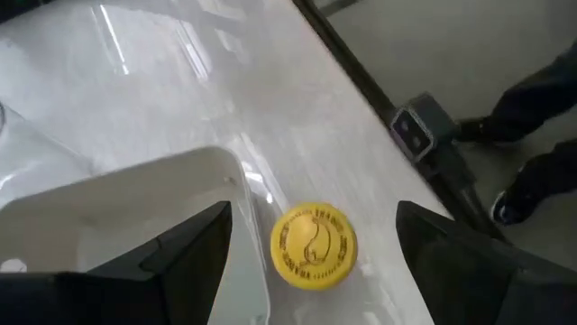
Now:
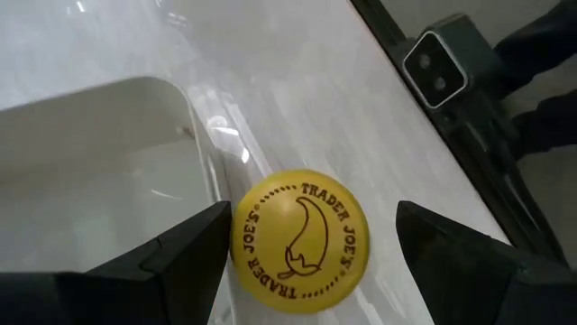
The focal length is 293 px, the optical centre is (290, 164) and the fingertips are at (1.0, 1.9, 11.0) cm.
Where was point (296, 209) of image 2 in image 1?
[311, 225]
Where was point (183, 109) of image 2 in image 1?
[232, 165]
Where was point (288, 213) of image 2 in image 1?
[306, 227]
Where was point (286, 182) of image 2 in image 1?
[305, 208]
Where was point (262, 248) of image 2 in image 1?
[291, 248]
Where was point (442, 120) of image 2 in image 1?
[423, 168]
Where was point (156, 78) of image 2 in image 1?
[217, 145]
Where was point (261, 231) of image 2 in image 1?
[290, 238]
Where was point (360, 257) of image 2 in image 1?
[349, 254]
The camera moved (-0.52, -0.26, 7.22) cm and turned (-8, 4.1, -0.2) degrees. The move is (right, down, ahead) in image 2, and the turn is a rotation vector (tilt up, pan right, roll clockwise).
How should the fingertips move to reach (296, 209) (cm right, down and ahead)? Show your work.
Same point in image 1: (311, 225)
Lens distortion: small
Without the rotation = (311, 225) rotated by (8, -4.1, 0.2) degrees = (290, 183)
Disparity in y = 183 - 209 = -26 px
Pixels from centre = 183 - 164 = 19 px
Depth = (focal length * move down - pixels from centre * move ahead) / disparity = (293 * (-0.26) - 19 * 7.22) / (-26) = (-76.18 - 137.18) / (-26) = -213.36 / (-26) = 8.2 cm
Right of the camera = (x - centre x) * depth / focal length = (296 - 290) * 8.2 / 293 = 0.2 cm
Down from the camera = (y - centre y) * depth / focal length = (209 - 164) * 8.2 / 293 = 1.3 cm
Offset = (right, down, depth) - fingertips = (0.2, 1.3, 8.2) - (1.0, 1.9, 11.0) = (-0.8, -0.6, -2.8) cm
Between the fingers? maybe
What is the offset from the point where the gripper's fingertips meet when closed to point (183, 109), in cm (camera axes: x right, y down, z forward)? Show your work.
Same point in image 1: (232, 165)
Lens distortion: small
Without the rotation = (232, 165) rotated by (8, -4.1, 0.2) degrees = (209, 123)
Disparity in x = 209 - 183 = 26 px
Pixels from centre = 209 - 290 = -81 px
Depth = (focal length * move right - pixels from centre * move ahead) / disparity = (293 * (-0.52) - (-81) * 7.22) / 26 = (-152.36 - (-584.82)) / 26 = 432.46 / 26 = 16.6 cm
Right of the camera = (x - centre x) * depth / focal length = (183 - 290) * 16.6 / 293 = -6.1 cm
Down from the camera = (y - centre y) * depth / focal length = (109 - 164) * 16.6 / 293 = -3.1 cm
Offset = (right, down, depth) - fingertips = (-6.1, -3.1, 16.6) - (1.0, 1.9, 11.0) = (-7.1, -5.0, 5.6) cm
Between the fingers? no
